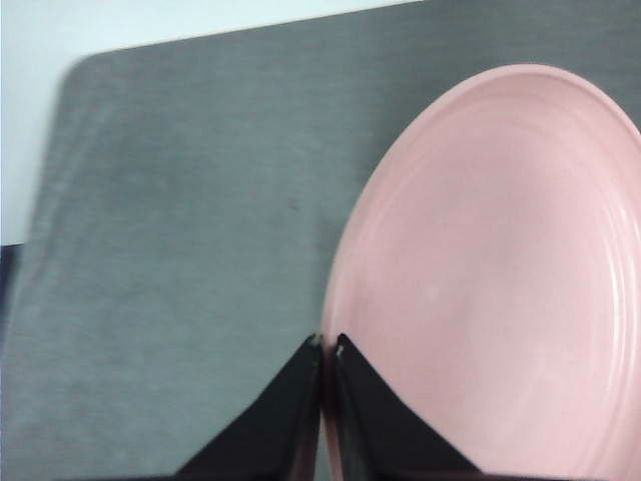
Give the depth of the point at (287, 53) relative to the camera. Measure in centimeters. Return JSON.
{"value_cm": 62.2}
Do you think the point at (225, 401) or the point at (418, 275) is closer to the camera? Return JSON.
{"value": "point at (418, 275)"}
If I'm looking through this camera, how far away is the pink plate near (501, 282), in centimeters? Return JSON.
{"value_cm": 16.0}
The point at (535, 454) vs the point at (267, 432), which is nearer the lens? Return JSON.
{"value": "point at (267, 432)"}
Between the point at (118, 220) and the point at (493, 392), which is further from where the shot was taken? Return JSON.
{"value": "point at (118, 220)"}
